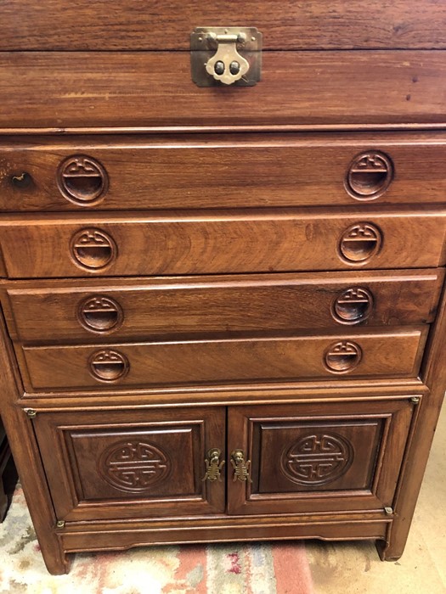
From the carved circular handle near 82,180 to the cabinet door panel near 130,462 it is 36.8 centimeters.
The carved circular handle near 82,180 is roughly 5.4 centimeters across.
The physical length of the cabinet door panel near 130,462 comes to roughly 22.5 centimeters.
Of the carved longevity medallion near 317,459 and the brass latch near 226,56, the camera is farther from the carved longevity medallion.
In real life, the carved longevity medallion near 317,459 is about 9.2 centimeters long.
